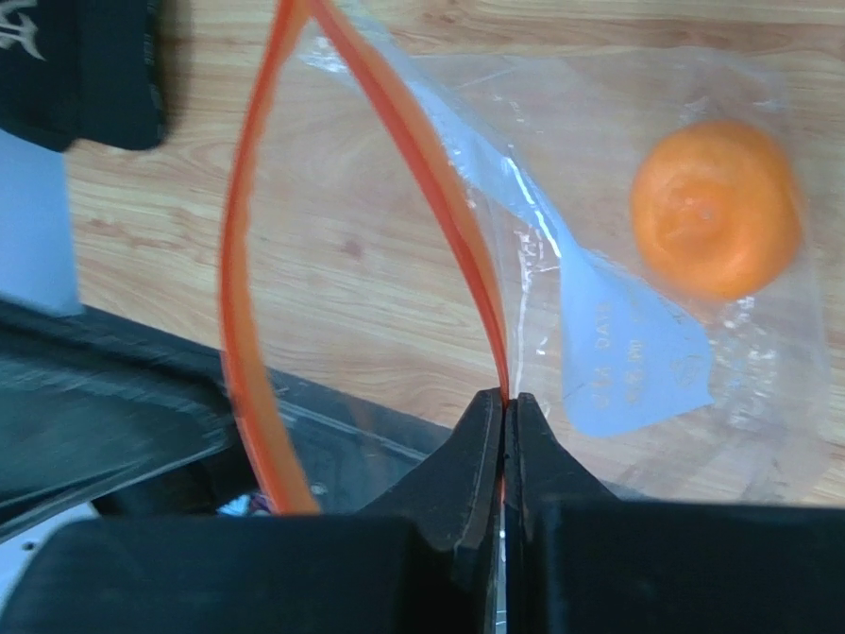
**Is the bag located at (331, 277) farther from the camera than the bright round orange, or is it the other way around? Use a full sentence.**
Of the two, the bag located at (331, 277) and the bright round orange, the farther is the bag.

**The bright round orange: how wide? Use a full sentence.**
From the image, the width of the bright round orange is estimated at 0.075 m.

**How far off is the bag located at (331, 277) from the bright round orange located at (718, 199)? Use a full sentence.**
In the real scene, the bright round orange located at (718, 199) and the bag located at (331, 277) are separated by 0.294 m, point to point.

